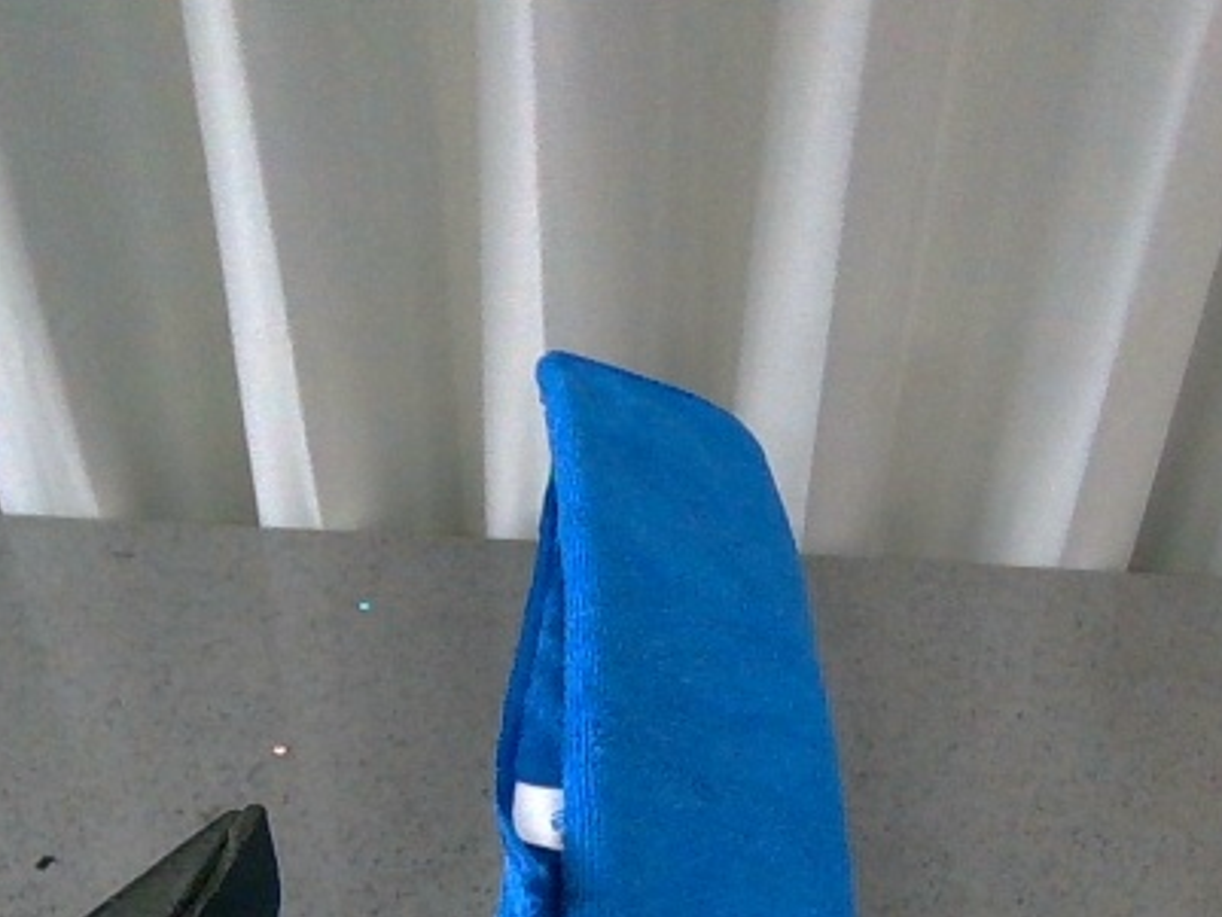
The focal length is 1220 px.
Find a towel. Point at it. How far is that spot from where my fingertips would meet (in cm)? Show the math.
Where the fingertips would meet: at (752, 862), depth ≈ 10.2 cm
Towel: at (678, 833), depth ≈ 31.3 cm
Ahead = object depth - fingertip depth = 31.3 - 10.2 = 21.1 cm
Right of the fingertips ≈ -0.1 cm
Down from the fingertips ≈ 3.7 cm
Total distance = √(ahead² + right² + down²) = √(21.1² + (-0.1)² + 3.7²) = 21.4 cm
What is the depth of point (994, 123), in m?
0.61
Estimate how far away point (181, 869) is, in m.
0.09
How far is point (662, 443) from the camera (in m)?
0.46
